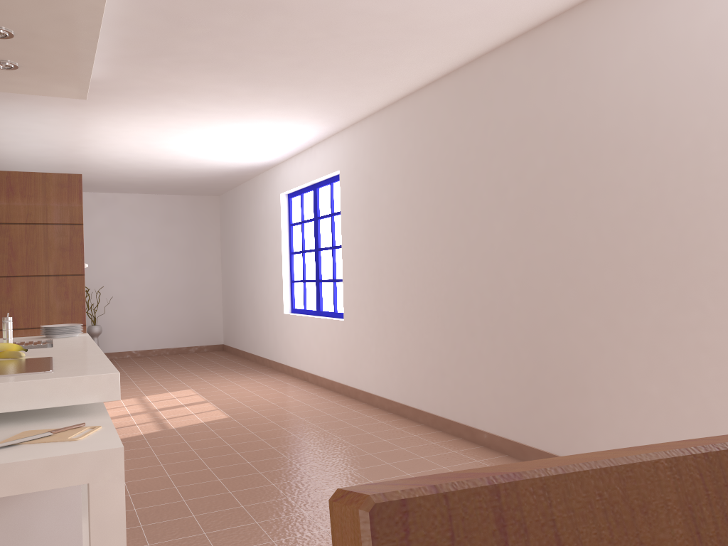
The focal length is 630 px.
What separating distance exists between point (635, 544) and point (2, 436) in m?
2.24

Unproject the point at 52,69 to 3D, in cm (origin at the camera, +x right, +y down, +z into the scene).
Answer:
(-178, -117, 361)

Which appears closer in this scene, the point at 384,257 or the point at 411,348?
the point at 411,348

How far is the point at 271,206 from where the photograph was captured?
7.84 meters

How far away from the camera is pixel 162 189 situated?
9303mm

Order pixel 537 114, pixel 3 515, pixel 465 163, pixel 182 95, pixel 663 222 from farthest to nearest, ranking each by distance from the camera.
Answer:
1. pixel 182 95
2. pixel 465 163
3. pixel 537 114
4. pixel 663 222
5. pixel 3 515

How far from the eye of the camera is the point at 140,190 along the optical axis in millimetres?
9376

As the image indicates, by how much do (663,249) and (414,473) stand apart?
1.78 meters

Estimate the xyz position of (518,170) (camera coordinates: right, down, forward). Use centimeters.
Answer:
(91, -61, 372)

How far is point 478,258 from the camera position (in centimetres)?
409

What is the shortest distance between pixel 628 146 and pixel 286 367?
5.26m

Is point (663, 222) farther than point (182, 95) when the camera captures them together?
No

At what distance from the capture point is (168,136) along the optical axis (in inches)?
235

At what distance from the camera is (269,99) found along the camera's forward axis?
4.82m

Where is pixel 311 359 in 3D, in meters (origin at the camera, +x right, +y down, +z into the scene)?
(-0.57, 0.93, 6.78)

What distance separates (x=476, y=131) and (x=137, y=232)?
22.9 ft

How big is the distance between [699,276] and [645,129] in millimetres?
726

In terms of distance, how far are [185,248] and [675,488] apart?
10.2m

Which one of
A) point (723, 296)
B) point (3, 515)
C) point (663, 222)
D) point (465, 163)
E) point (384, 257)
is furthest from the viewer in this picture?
point (384, 257)

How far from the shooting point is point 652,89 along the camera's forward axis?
289 centimetres

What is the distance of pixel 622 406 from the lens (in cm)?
309

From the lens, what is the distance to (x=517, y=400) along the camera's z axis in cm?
378
